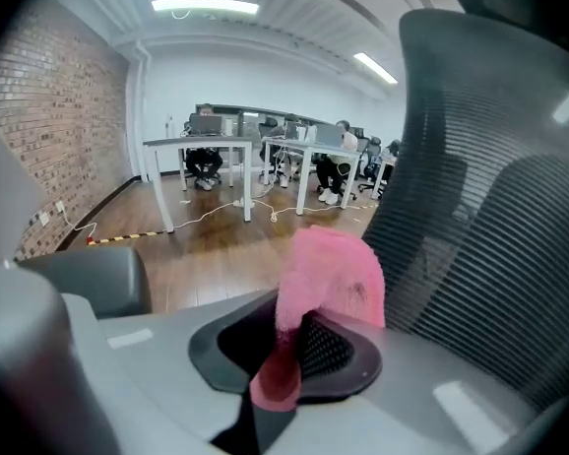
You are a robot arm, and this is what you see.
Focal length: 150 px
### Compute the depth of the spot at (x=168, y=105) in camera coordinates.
1.75 metres

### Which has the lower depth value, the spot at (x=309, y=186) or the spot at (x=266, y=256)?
the spot at (x=266, y=256)

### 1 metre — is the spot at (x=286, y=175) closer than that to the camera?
no

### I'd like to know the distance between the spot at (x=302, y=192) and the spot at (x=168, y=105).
2.85 metres

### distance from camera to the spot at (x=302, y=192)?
1.48 metres

